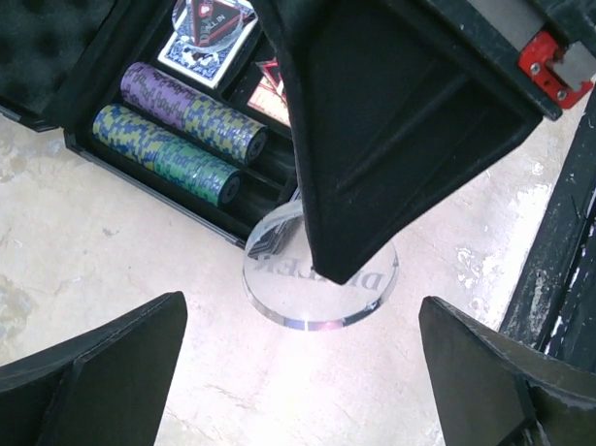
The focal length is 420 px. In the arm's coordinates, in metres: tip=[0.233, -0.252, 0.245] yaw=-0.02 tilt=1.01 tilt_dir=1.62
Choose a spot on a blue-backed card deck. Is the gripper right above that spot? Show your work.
Blue-backed card deck: pixel (204, 67)
Where the gripper would land: (312, 304)
Gap right in the image: about -0.124 m
Gap up in the image: about 0.217 m
Image right, in the arm's axes = (cos(yaw), sin(yaw)) = (cos(-0.02), sin(-0.02)) = (1.000, -0.020)
Image up, in the arm's axes = (-sin(yaw), cos(yaw)) = (0.020, 1.000)
Move = gap right * image right + gap up * image up = -0.124 * (1.000, -0.020) + 0.217 * (0.020, 1.000) = (-0.120, 0.219) m
Goal = tip + move = (0.233, -0.252) + (-0.120, 0.219) = (0.113, -0.033) m
Distance to move = sqrt((-0.120)^2 + 0.219^2) = 0.250 m
Lined up (within 0.02 m)? 0.250 >= 0.02, so no
